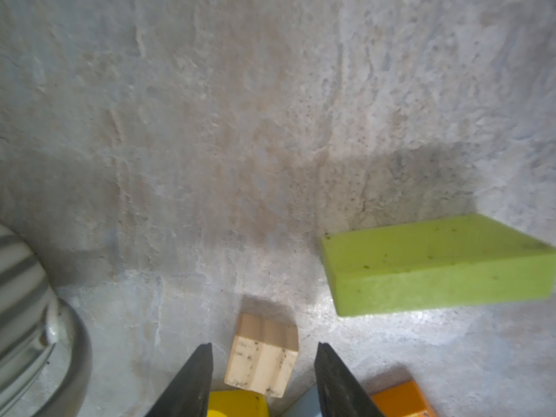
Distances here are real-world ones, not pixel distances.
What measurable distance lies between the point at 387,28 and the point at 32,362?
17.3 cm

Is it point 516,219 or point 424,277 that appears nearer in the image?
point 424,277

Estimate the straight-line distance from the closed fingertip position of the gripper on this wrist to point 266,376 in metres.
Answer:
0.02

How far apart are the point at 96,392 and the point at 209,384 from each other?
116 mm

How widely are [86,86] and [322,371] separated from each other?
0.442 ft

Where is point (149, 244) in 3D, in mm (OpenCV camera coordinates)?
(-60, 16, 104)

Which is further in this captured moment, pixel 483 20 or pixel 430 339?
pixel 430 339

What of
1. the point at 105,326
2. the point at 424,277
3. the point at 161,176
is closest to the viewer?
the point at 424,277

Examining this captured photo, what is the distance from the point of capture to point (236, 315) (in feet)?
0.37

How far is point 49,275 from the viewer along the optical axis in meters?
0.11

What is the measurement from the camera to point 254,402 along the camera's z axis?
119 millimetres

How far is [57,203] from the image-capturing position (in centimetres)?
10.0

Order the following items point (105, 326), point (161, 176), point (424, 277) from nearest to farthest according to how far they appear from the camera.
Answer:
point (424, 277), point (161, 176), point (105, 326)

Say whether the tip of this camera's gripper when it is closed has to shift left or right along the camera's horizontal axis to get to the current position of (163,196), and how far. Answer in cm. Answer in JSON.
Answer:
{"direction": "left", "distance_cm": 4.3}

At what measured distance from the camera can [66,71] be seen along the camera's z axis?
85mm

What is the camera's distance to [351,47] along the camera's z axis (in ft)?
0.27

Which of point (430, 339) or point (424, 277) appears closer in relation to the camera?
point (424, 277)

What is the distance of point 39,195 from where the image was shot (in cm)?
9.9

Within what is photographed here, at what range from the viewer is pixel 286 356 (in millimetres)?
101

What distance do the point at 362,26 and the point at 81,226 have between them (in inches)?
5.33

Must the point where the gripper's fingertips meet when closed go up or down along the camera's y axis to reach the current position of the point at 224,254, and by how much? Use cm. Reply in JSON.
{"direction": "up", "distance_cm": 3.6}

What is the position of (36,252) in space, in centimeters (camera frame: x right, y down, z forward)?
(-12.0, 2.0, 10.7)

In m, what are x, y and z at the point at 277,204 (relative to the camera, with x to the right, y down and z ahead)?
(-0.001, -0.001, 0.097)

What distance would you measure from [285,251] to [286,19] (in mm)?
79

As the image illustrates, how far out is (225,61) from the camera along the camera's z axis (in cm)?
8.3

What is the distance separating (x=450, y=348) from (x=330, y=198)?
0.09 metres

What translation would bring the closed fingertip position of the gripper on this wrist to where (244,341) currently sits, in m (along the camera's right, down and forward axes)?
(-0.009, -0.001, 0.009)
